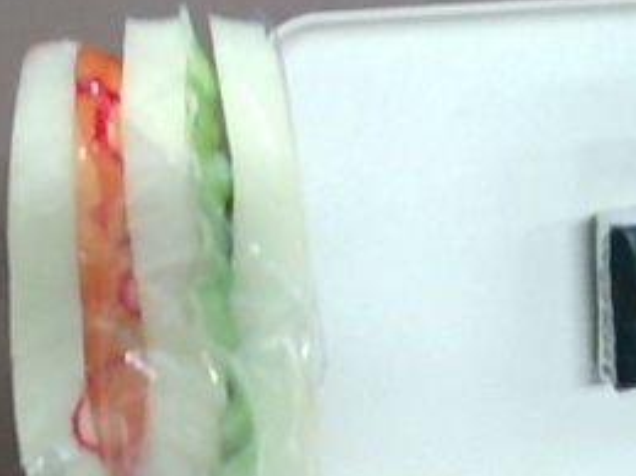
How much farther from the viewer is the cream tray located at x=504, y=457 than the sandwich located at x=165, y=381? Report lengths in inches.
11.6 inches
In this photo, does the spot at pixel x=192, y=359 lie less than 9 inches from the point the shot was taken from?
yes
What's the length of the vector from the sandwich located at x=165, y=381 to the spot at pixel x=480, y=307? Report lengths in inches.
11.6 inches
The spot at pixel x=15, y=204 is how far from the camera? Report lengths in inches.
5.8 inches
